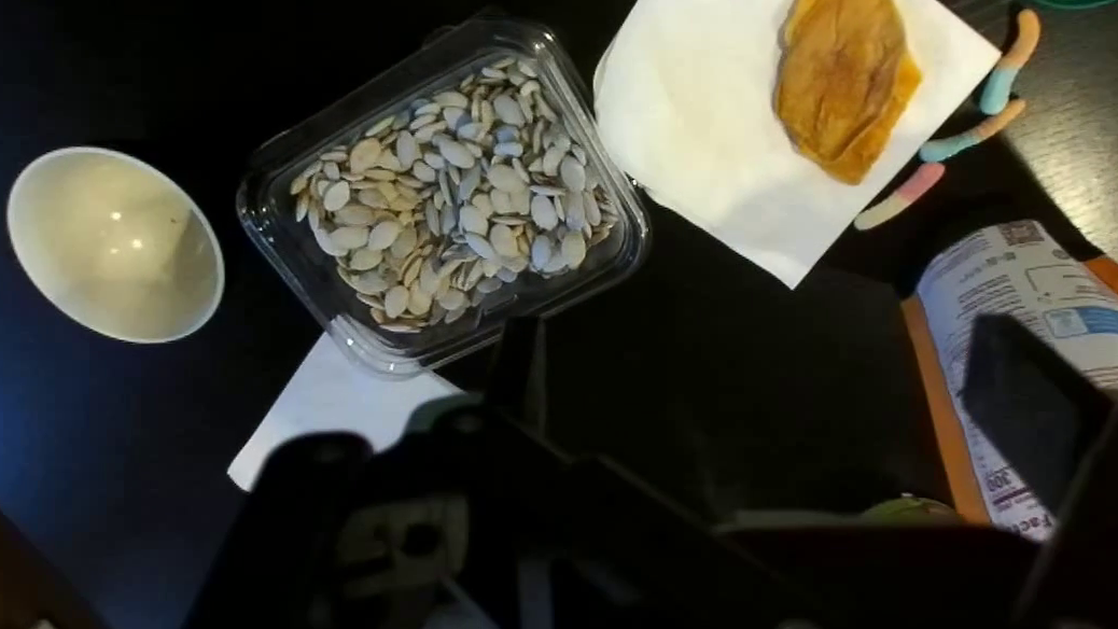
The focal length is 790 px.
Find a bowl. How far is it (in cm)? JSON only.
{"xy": [116, 245], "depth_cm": 47.0}
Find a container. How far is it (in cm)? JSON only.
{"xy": [456, 205], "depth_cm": 43.6}
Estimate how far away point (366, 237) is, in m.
0.44
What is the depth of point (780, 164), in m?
0.44
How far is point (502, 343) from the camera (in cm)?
14.5
